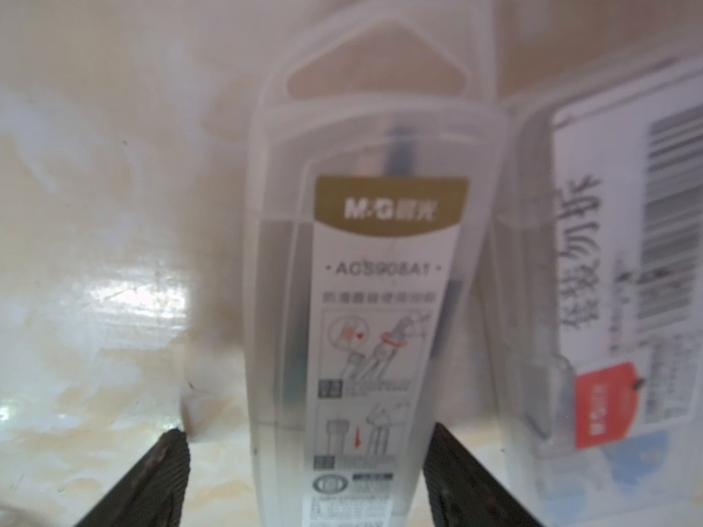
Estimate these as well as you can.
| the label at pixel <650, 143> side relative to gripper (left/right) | right |
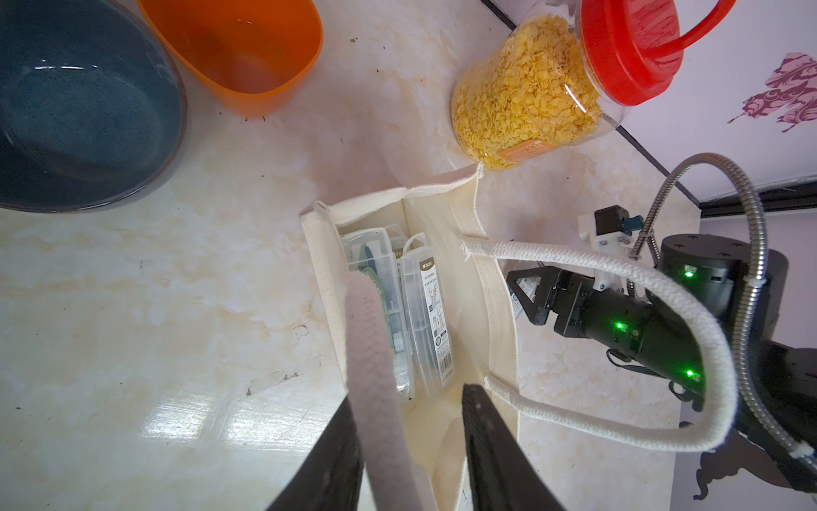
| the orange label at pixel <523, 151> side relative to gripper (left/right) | right |
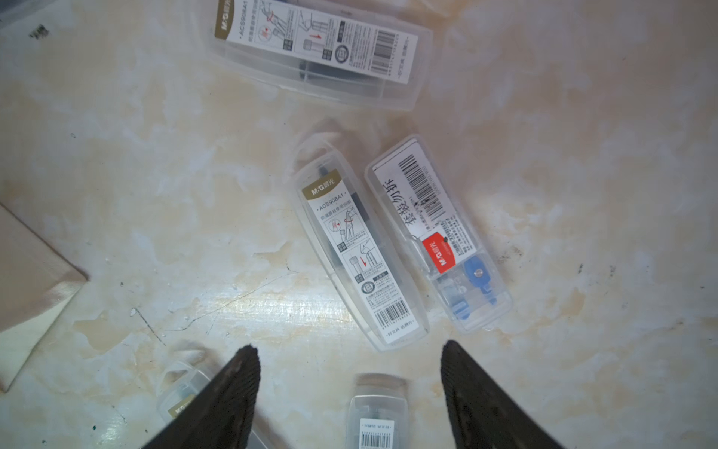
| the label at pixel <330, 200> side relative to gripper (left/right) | left |
